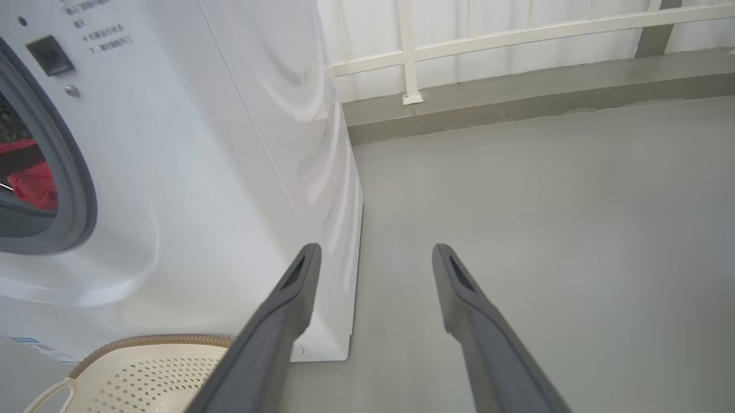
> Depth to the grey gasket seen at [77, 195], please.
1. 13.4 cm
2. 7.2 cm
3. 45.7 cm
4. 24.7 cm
4. 24.7 cm
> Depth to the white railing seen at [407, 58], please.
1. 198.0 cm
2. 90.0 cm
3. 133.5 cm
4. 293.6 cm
2. 90.0 cm
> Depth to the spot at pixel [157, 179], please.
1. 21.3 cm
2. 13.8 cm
1. 21.3 cm
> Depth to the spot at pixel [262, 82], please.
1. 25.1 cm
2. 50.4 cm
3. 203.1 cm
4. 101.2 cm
1. 25.1 cm
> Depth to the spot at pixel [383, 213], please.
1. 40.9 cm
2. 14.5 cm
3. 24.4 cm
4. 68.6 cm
4. 68.6 cm
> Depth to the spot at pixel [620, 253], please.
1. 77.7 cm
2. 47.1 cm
2. 47.1 cm
